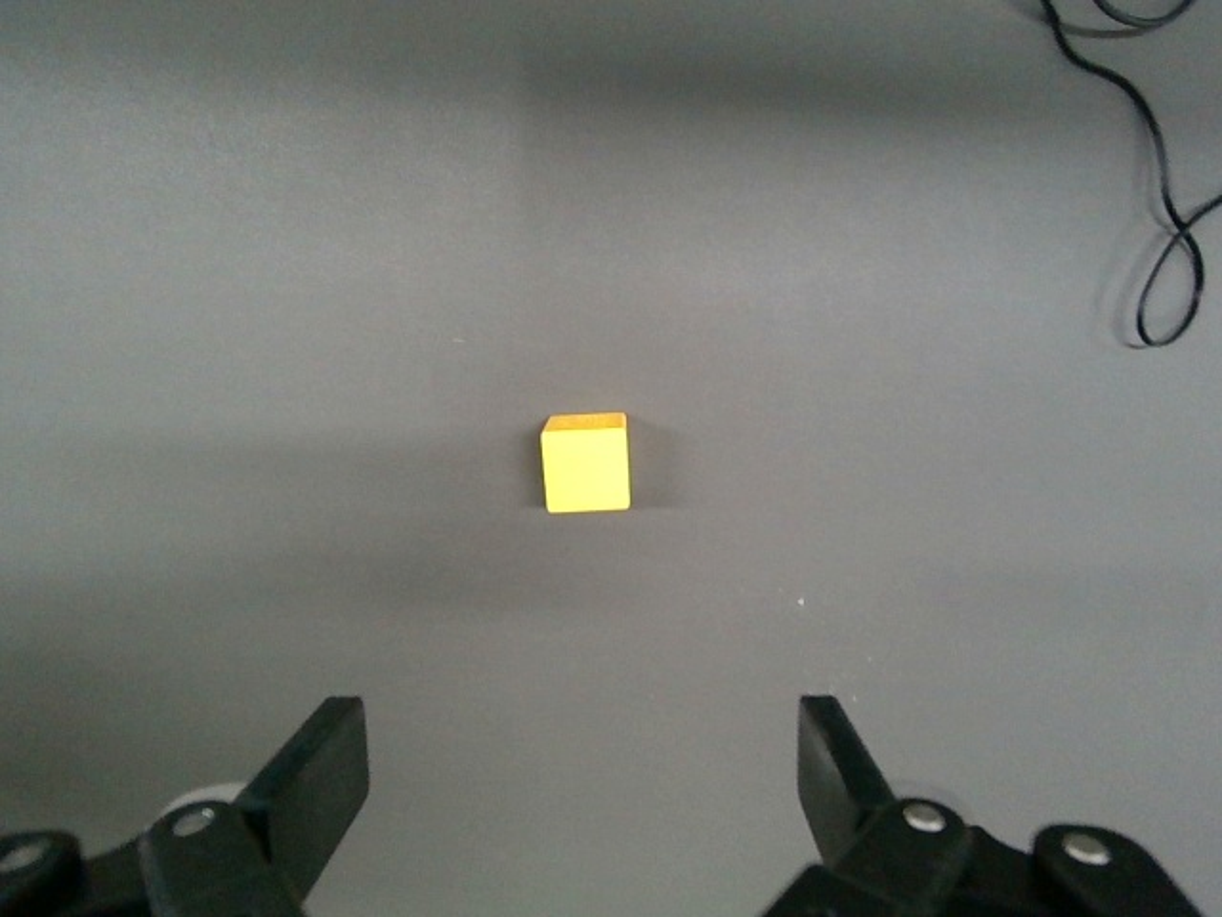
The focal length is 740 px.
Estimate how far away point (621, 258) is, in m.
0.456
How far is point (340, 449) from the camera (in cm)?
48.5
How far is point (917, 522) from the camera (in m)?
0.498
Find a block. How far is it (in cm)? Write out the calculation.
Position in the image: (587, 478)
Endpoints: (542, 465), (630, 460)
Size in the image = √((630 − 542)² + (465 − 460)²) = 88 px
Physical size ≈ 5.2 cm
Depth = focal length × physical size ÷ size in the image = 740 × 5.2 ÷ 88 = 43.7 cm
